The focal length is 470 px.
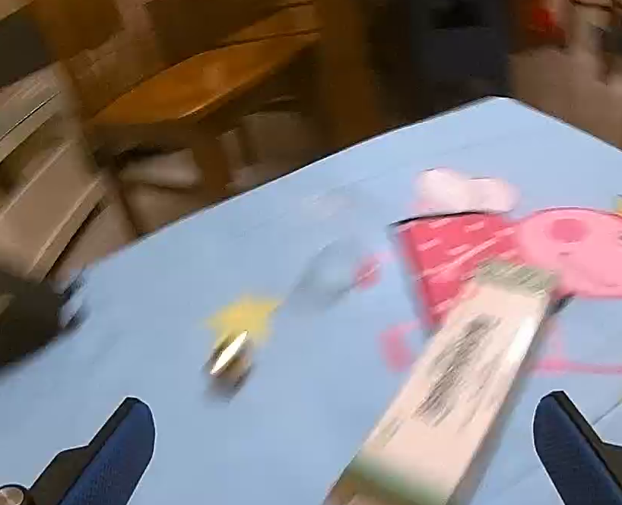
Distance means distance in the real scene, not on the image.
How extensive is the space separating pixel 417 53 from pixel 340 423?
4.627 ft

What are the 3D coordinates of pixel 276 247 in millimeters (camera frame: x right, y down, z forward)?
(-26, -4, 350)

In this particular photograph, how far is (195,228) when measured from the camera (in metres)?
0.398

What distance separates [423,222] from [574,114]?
1407mm

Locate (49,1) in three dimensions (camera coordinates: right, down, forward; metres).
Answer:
(-0.589, -0.558, 0.808)

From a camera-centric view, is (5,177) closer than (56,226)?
Yes

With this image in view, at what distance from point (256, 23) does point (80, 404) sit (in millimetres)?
1308

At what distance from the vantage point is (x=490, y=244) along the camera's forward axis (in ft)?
0.966

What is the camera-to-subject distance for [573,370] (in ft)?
0.690

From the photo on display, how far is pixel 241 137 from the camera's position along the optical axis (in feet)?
4.786

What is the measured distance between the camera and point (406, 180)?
0.376 metres

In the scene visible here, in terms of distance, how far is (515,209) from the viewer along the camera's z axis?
32.2cm

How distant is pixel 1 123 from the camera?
1207mm

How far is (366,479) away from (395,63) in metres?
1.529

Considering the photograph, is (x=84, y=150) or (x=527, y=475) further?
(x=84, y=150)

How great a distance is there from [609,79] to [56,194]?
2.119 m

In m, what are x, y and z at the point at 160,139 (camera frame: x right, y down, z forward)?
(-0.277, -0.208, 0.811)

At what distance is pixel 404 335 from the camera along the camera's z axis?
0.852ft

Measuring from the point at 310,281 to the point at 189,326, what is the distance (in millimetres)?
88

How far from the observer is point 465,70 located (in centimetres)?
141.4

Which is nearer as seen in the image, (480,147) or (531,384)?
(531,384)

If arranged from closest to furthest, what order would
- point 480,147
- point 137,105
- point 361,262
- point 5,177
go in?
point 361,262 → point 480,147 → point 137,105 → point 5,177

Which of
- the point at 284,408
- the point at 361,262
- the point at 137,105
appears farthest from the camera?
the point at 137,105
